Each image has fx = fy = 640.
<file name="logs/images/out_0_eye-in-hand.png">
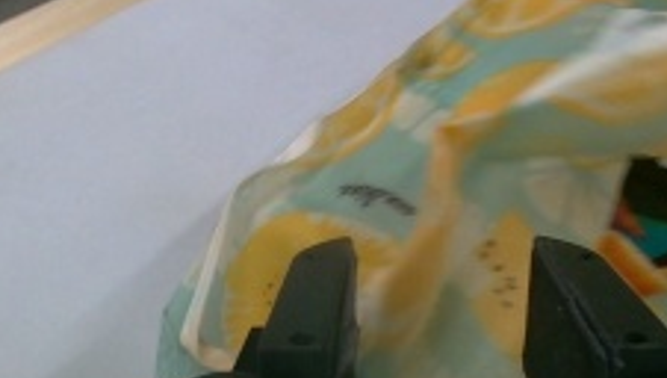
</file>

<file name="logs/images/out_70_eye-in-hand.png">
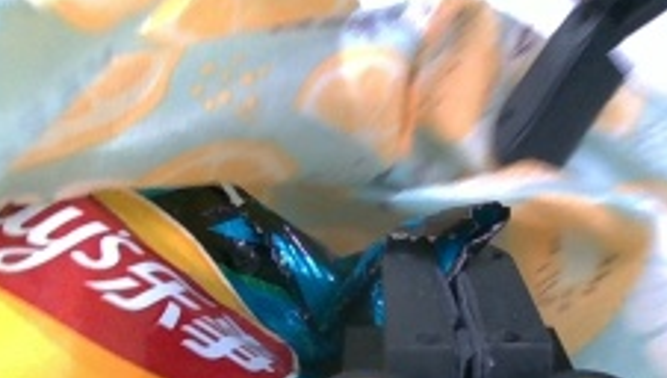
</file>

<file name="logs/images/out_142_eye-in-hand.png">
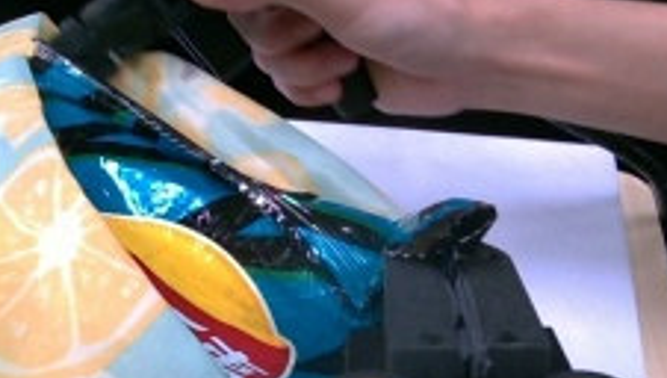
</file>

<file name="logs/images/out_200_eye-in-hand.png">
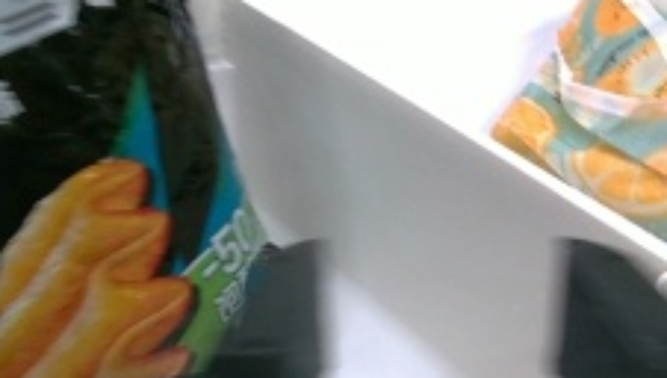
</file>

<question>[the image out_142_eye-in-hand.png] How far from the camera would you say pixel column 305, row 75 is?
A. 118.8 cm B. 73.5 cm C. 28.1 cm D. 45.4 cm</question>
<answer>C. 28.1 cm</answer>
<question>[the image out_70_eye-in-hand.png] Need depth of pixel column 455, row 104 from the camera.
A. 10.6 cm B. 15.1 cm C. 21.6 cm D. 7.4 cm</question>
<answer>B. 15.1 cm</answer>
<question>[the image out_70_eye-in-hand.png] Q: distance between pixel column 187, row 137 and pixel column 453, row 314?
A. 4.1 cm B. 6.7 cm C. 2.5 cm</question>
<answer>B. 6.7 cm</answer>
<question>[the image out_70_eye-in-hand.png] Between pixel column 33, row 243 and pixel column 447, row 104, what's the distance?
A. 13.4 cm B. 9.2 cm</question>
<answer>B. 9.2 cm</answer>
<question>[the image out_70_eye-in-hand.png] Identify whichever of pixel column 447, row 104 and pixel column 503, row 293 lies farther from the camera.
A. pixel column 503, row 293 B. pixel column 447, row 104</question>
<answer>B. pixel column 447, row 104</answer>
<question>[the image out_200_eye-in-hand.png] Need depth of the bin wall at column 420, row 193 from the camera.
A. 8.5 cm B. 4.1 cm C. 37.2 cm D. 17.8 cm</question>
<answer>D. 17.8 cm</answer>
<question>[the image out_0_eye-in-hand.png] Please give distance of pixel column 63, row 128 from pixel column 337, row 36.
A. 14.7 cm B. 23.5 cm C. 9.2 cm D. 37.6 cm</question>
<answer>A. 14.7 cm</answer>
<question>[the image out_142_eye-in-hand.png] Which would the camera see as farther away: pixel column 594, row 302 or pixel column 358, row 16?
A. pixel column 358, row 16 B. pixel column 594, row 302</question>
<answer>B. pixel column 594, row 302</answer>
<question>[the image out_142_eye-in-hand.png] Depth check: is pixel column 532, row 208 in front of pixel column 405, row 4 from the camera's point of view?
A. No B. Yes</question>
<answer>A. No</answer>
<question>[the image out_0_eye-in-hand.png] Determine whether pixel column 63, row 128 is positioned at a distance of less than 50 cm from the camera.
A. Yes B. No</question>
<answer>A. Yes</answer>
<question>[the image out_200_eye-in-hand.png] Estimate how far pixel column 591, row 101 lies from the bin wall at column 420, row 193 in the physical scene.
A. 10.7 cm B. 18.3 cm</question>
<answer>A. 10.7 cm</answer>
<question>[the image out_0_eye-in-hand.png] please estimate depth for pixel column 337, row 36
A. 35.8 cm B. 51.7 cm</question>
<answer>A. 35.8 cm</answer>
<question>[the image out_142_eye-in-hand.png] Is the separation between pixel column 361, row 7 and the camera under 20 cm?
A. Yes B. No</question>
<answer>B. No</answer>
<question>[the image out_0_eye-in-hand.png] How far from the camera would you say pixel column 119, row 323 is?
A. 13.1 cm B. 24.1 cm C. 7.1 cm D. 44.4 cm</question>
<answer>B. 24.1 cm</answer>
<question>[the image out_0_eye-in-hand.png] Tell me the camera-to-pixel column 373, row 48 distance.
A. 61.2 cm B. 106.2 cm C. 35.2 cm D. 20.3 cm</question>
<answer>C. 35.2 cm</answer>
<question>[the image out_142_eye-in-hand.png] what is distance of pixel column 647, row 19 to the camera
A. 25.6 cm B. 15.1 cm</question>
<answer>A. 25.6 cm</answer>
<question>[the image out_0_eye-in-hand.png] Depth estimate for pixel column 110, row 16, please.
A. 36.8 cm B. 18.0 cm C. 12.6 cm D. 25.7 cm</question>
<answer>A. 36.8 cm</answer>
